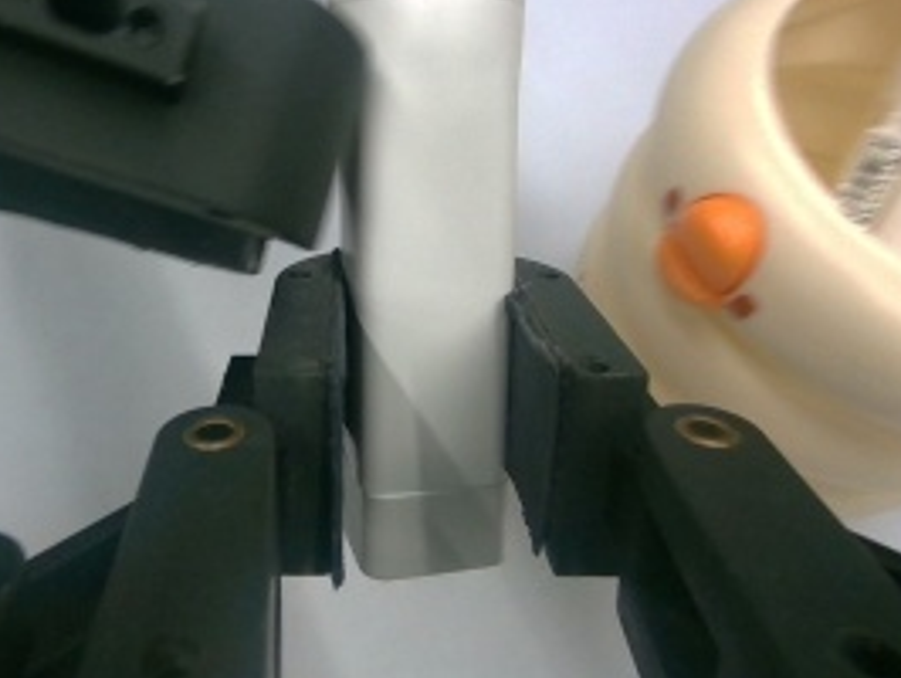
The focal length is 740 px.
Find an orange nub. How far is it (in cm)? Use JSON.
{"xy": [713, 245], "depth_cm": 12.2}
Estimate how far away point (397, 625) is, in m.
0.178
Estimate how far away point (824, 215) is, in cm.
11.4
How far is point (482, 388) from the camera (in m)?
0.091
